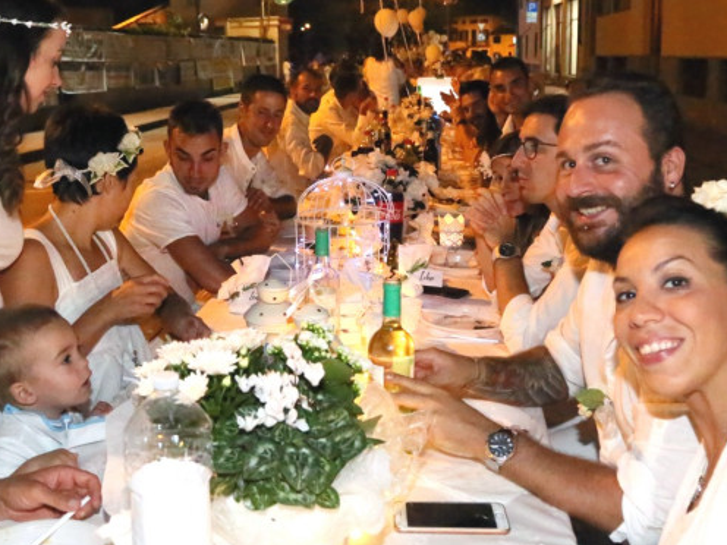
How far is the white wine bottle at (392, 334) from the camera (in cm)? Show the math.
Edges: (391, 277), (391, 372)
Actual span parallel to the image plane ~ 25.3 cm
Span in pixels = 372 - 277 = 95 px
Focal length ~ 850 px
Distance = focal length * actual span / span in pixels = 850 * 25.3 / 95 = 226.4 cm
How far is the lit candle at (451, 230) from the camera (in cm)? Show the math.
Edges: (450, 212), (450, 249)
Actual span parallel to the image plane ~ 19.8 cm
Span in pixels = 249 - 212 = 37 px
Distance = focal length * actual span / span in pixels = 850 * 19.8 / 37 = 454.9 cm
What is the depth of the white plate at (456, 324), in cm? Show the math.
Edges: (424, 322), (498, 329)
Actual span parallel to the image plane ~ 30.0 cm
Span in pixels = sqrt((498 - 424)**2 + (329 - 322)**2) = 74 px
Distance = focal length * actual span / span in pixels = 850 * 30.0 / 74 = 344.6 cm
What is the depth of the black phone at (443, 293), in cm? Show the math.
Edges: (422, 288), (470, 295)
Actual span parallel to the image plane ~ 22.0 cm
Span in pixels = sqrt((470 - 422)**2 + (295 - 288)**2) = 49 px
Distance = focal length * actual span / span in pixels = 850 * 22.0 / 49 = 381.6 cm
